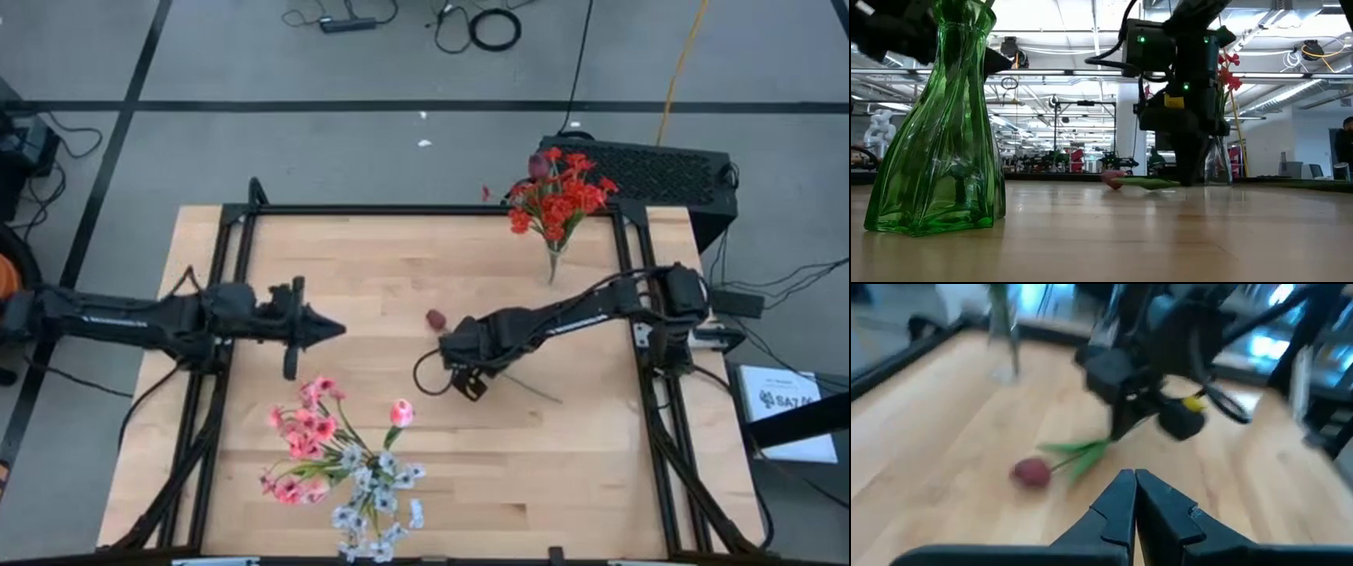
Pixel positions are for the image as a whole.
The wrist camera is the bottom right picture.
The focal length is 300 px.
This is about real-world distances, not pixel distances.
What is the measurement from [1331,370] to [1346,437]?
2.30m

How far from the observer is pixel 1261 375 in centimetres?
70.5

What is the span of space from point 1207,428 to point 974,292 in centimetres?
213.0

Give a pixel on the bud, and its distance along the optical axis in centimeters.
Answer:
(1030, 472), 34.4 centimeters

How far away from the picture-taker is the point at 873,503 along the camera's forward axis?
11.69 inches

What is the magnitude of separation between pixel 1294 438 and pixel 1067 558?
612mm

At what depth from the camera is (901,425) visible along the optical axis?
0.40 m

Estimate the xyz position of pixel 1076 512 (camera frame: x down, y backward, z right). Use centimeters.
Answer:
(9.7, -32.7, -2.8)

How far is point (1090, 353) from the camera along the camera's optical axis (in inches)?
15.40

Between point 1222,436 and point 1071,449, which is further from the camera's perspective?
point 1222,436

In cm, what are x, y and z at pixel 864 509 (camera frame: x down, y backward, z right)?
(8.3, -29.0, -23.1)

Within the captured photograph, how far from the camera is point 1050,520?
1.028ft

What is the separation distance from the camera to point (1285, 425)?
0.57 metres

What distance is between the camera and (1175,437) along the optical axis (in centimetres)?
32.7

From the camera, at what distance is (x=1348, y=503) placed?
0.41 m

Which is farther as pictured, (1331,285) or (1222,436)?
(1331,285)

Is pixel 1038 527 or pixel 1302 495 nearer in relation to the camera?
pixel 1038 527

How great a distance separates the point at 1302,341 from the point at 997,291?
611 mm
